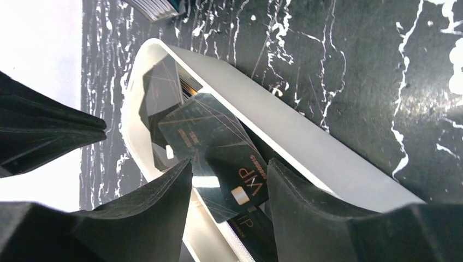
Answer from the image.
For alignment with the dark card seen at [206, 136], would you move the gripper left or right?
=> Pretty sure it's left.
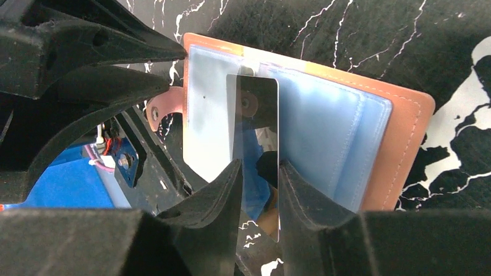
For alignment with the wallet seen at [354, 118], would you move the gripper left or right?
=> Pretty sure it's right.
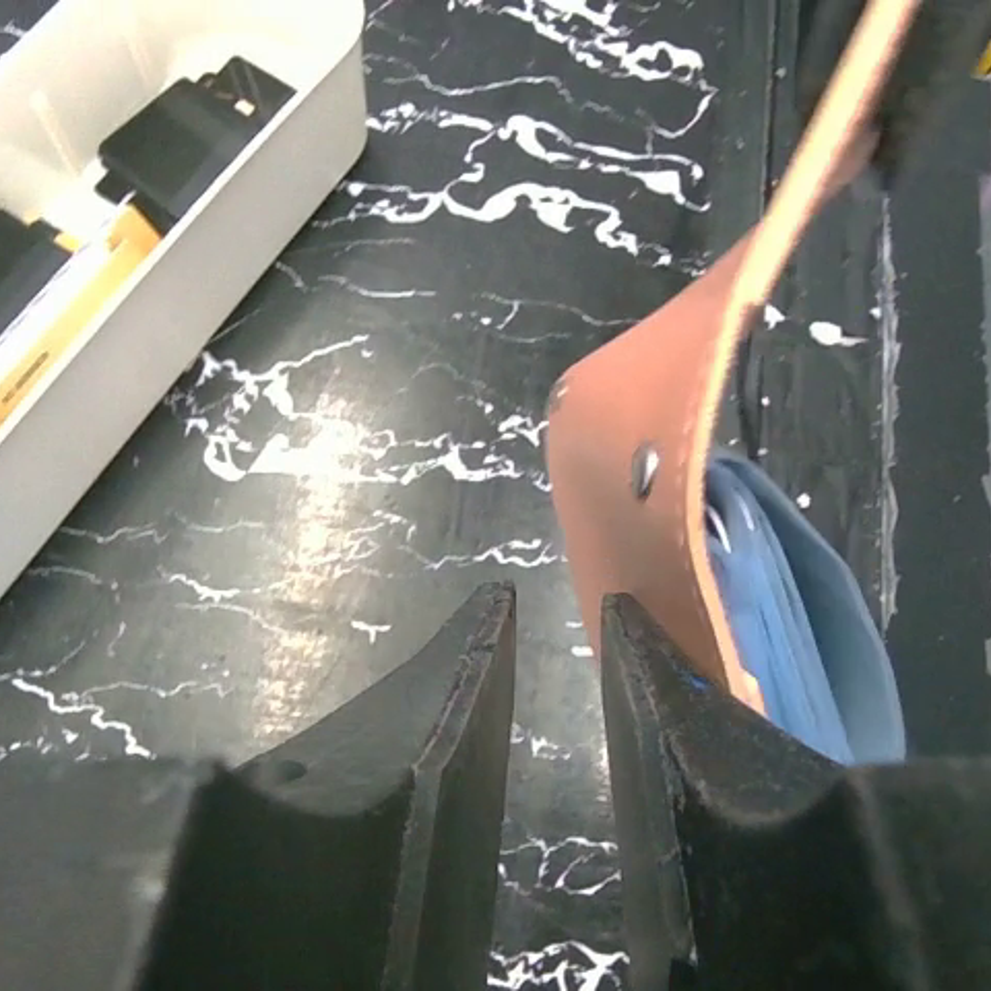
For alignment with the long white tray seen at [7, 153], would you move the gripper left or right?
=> Pretty sure it's left.
